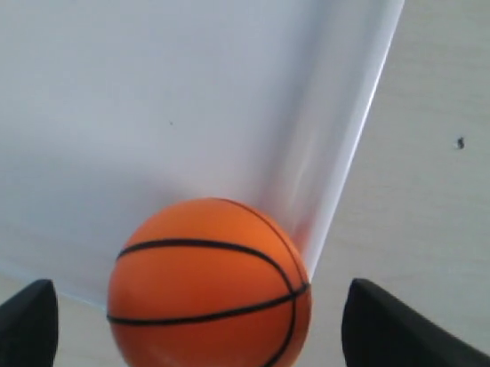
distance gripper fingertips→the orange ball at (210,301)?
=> 1.6 centimeters
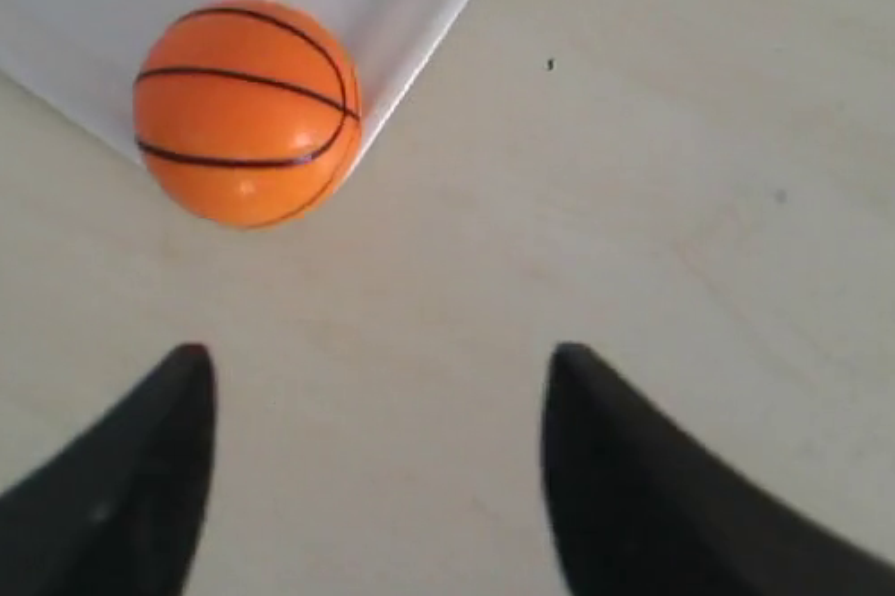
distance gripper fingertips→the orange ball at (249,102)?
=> 10.5 centimeters
